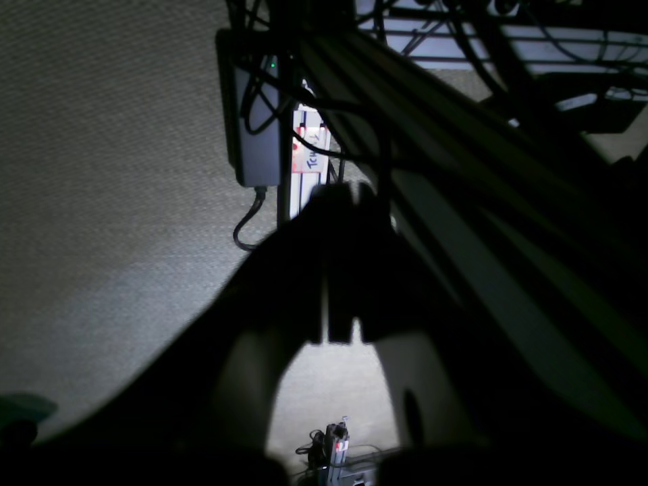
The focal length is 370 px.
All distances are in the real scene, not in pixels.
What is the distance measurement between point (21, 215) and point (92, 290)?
0.18m

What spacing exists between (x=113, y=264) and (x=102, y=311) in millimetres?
135

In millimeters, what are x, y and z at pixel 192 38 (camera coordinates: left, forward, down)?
(182, 521, -284)

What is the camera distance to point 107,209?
648mm

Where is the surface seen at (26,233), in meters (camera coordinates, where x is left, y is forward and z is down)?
(0.507, 0.649, -0.015)

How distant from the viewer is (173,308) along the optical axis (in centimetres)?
81.2

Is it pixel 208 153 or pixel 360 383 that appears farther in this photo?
pixel 360 383

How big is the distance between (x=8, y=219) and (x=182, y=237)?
26.9cm

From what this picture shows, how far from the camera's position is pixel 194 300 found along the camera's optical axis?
810 mm

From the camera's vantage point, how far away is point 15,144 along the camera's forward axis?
56.3 cm

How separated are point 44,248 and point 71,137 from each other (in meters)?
0.23

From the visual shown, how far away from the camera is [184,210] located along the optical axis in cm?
67.5

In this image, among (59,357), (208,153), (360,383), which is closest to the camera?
(208,153)

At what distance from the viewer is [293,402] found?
109.3 cm

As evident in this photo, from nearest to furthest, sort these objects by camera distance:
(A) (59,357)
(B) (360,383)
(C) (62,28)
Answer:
1. (C) (62,28)
2. (A) (59,357)
3. (B) (360,383)

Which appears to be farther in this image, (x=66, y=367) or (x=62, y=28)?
(x=66, y=367)

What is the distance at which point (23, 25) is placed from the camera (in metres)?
0.48

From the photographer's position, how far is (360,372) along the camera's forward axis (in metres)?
1.06

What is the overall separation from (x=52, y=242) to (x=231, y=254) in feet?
0.99

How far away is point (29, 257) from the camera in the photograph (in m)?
0.68

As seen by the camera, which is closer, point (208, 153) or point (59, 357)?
point (208, 153)

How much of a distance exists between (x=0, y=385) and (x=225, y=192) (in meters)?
0.72

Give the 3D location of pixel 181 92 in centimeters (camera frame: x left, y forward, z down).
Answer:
(21.1, 55.9, -22.5)
